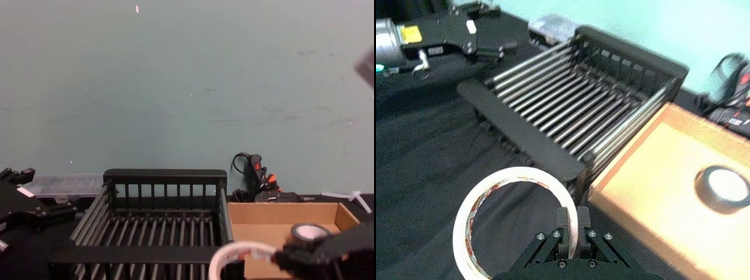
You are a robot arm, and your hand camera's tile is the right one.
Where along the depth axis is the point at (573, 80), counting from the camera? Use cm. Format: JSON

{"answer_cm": 46.0}

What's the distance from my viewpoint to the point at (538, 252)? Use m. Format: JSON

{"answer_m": 0.142}

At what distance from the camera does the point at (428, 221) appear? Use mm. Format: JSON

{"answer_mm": 282}

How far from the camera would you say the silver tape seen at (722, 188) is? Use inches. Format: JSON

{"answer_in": 11.1}

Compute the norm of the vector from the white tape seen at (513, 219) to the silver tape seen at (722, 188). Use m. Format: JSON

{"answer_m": 0.262}

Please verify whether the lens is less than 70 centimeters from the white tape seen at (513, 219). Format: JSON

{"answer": true}

